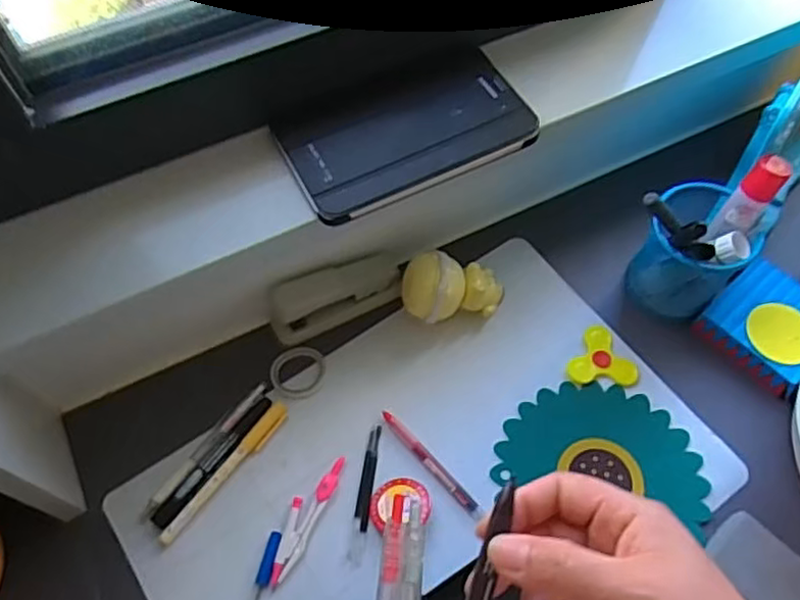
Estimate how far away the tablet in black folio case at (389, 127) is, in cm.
54.3
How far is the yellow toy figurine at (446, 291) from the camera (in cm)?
60.5
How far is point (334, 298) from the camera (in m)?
0.589
